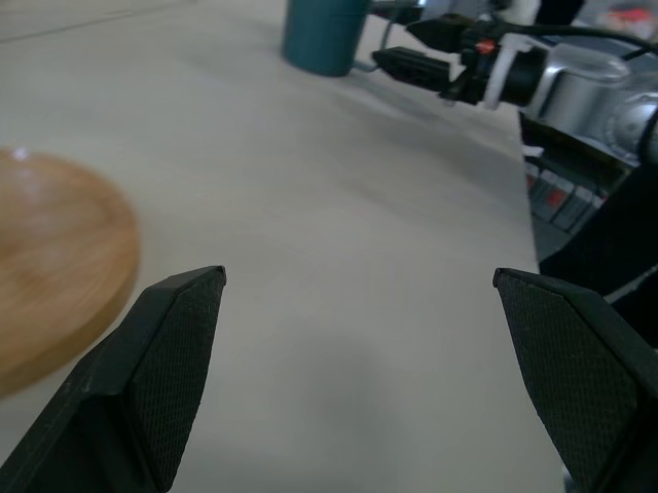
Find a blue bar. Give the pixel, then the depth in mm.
There isn't a blue bar in this view.

